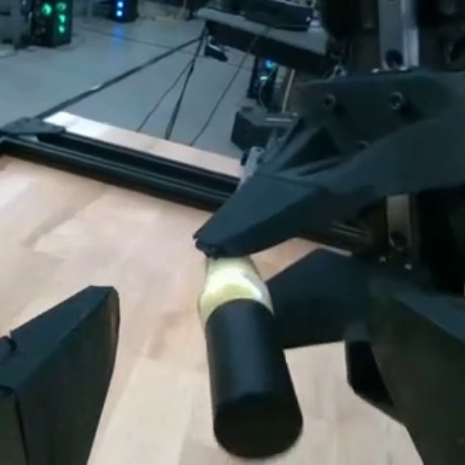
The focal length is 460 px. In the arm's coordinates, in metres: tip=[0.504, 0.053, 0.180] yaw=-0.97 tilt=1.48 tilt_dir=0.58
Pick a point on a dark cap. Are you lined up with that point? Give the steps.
Dark cap: at (246, 366)
Spot straight below the gripper: (241, 293)
Error right in the picture ≈ -0.003 m
Error up in the picture ≈ -0.031 m
Picture right, in the arm's axes = (cos(yaw), sin(yaw)) = (cos(-0.97), sin(-0.97)) = (0.565, -0.825)
Picture up, in the arm's axes = (-sin(yaw), cos(yaw)) = (0.825, 0.565)
Move = error right × picture right + error up × picture up = -0.003 × (0.565, -0.825) + (-0.031) × (0.825, 0.565) = (-0.027, -0.015) m
New position = tip + move = (0.504, 0.053) + (-0.027, -0.015) = (0.477, 0.038) m
Length of the move = √((-0.027)² + (-0.015)²) = 0.031 m
Lined up (within 0.02 m)? 0.031 ≥ 0.02, so no
